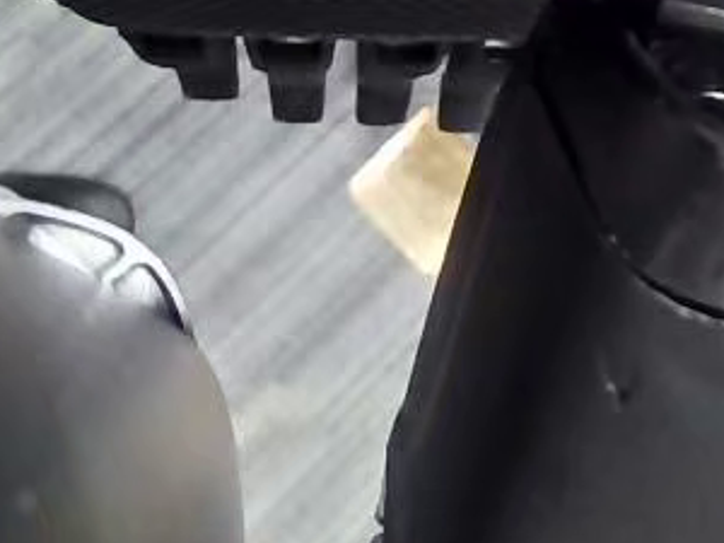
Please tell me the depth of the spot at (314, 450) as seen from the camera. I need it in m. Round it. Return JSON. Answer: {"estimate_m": 0.66}
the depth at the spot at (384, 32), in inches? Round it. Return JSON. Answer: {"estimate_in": 3}
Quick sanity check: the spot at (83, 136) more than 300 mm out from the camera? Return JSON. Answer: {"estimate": true}
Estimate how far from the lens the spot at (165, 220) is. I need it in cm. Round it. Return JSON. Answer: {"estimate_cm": 59}
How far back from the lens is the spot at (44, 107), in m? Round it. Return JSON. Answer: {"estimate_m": 0.56}
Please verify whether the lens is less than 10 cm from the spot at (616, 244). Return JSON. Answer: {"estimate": true}
